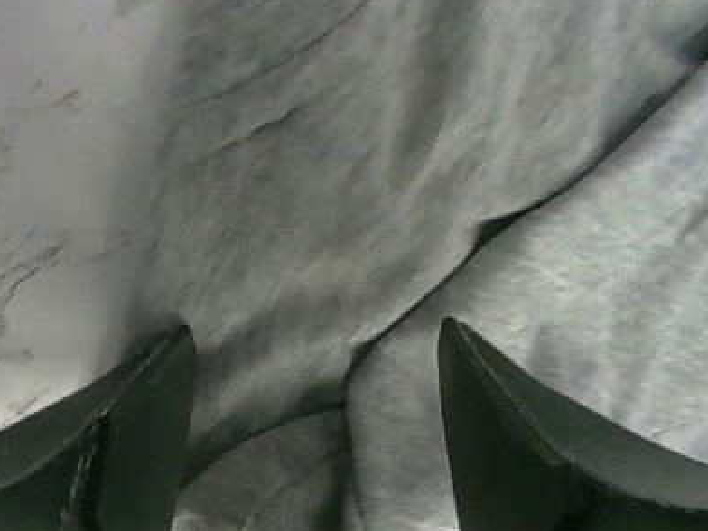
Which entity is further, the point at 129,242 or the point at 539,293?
the point at 539,293

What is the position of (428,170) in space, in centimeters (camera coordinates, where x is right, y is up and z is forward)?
(1.6, 2.0, 15.3)

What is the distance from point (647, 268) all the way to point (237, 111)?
0.131m

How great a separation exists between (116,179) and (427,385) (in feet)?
0.308

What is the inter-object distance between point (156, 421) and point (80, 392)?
0.018 meters

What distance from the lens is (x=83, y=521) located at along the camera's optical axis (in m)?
0.081

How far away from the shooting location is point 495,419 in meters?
0.102

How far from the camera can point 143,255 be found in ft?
0.438

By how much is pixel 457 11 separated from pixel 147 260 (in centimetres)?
7.7

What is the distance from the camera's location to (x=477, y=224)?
168 mm

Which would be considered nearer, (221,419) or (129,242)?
(129,242)

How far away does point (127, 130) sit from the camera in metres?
0.120

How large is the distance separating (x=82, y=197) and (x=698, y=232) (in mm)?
163

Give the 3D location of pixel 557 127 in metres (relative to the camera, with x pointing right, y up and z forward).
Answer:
(0.046, 0.032, 0.164)

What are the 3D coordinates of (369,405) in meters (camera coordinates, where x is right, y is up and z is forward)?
(0.003, -0.033, 0.170)

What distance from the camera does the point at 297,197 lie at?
0.465ft

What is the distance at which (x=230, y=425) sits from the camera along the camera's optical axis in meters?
0.162

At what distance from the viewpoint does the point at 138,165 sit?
4.86 inches

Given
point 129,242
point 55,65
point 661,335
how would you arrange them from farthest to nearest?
point 661,335, point 129,242, point 55,65

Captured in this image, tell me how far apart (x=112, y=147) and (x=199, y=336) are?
1.80 inches

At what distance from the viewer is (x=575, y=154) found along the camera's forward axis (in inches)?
6.68

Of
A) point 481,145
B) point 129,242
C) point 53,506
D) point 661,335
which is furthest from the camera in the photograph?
point 661,335

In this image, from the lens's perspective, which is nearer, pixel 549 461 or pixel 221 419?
pixel 549 461
